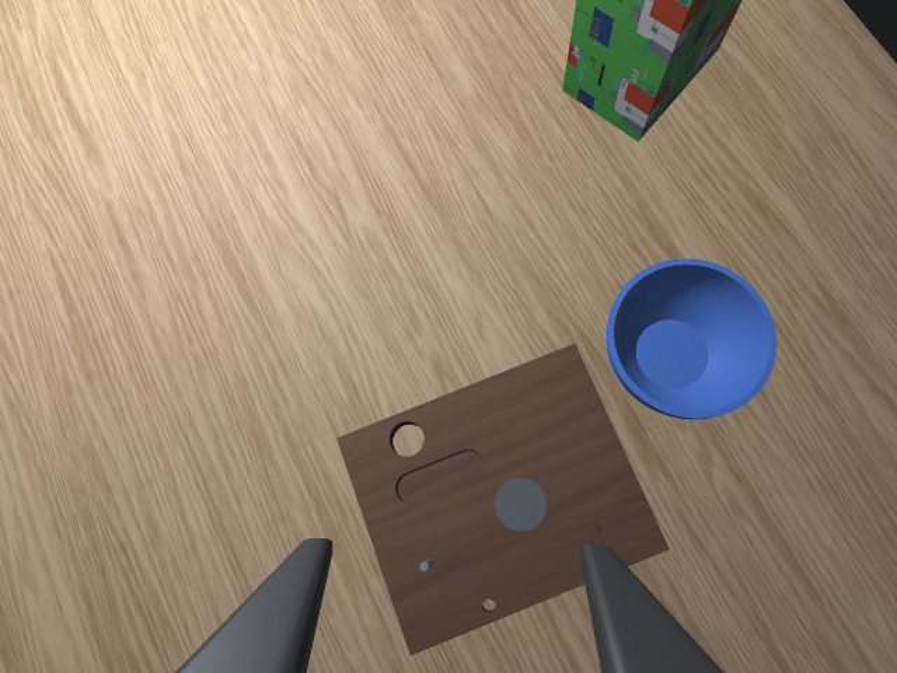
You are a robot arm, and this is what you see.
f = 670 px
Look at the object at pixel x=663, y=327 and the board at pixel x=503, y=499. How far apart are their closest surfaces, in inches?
0.8
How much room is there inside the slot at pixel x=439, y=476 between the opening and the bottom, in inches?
0.5
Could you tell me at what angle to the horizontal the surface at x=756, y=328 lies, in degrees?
78
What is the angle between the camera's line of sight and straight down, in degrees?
15
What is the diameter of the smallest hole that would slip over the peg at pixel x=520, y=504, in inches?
1.3
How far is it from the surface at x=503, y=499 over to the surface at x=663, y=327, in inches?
7.5
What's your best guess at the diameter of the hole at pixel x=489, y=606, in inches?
0.4
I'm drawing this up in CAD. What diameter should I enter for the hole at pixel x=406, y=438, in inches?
1.0
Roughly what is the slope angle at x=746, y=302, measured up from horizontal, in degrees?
81
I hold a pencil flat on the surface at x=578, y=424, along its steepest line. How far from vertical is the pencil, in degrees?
90
